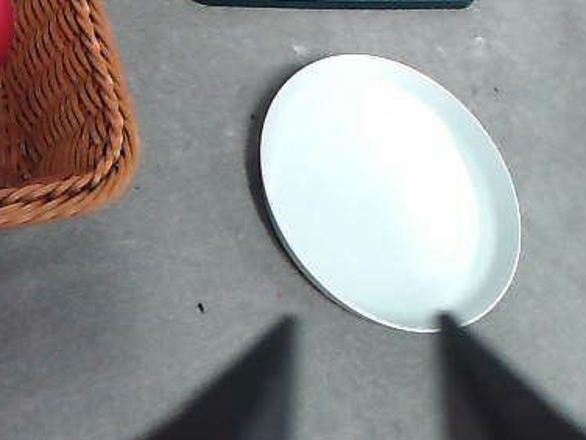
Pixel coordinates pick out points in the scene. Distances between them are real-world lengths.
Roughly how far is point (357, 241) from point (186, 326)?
0.113 metres

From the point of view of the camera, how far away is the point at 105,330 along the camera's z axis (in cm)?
34.2

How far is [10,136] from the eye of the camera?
353 millimetres

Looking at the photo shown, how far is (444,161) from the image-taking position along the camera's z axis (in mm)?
472

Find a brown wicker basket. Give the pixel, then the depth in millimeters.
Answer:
(69, 53), 330 millimeters

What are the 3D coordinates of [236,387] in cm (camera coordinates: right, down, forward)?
(-0.7, 2.2, 9.9)

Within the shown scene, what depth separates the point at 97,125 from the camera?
12.48 inches

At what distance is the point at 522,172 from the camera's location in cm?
51.2

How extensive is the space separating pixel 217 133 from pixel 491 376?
32.9cm

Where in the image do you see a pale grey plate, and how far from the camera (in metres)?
(388,186), 0.443 metres

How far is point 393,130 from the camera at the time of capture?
1.520 ft

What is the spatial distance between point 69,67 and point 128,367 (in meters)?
0.139

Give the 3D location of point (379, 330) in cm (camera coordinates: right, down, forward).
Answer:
(4.9, 6.2, 40.3)

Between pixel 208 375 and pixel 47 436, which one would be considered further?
pixel 208 375

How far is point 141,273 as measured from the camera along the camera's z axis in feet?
1.178

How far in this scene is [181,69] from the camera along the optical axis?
0.417 metres

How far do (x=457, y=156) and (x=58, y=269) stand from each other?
0.872 feet

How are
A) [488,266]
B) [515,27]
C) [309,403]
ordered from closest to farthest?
1. [309,403]
2. [488,266]
3. [515,27]

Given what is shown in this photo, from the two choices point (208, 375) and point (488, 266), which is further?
point (488, 266)
